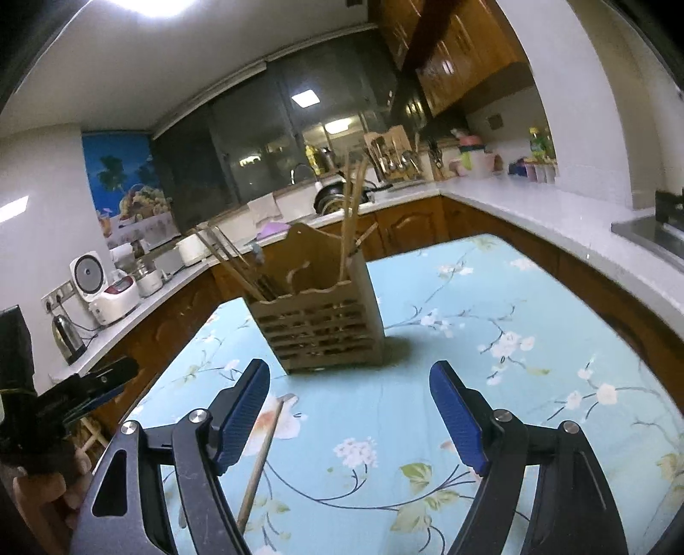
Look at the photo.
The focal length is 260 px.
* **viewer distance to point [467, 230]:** 913 mm
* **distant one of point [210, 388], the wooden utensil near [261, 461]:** point [210, 388]
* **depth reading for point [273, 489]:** 181 mm
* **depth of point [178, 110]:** 1503 mm
